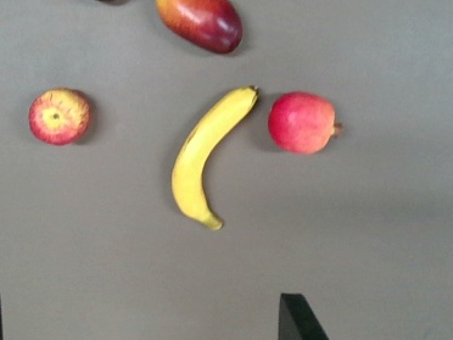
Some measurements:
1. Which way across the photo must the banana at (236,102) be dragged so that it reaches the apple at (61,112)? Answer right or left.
left
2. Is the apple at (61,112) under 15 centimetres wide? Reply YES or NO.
YES
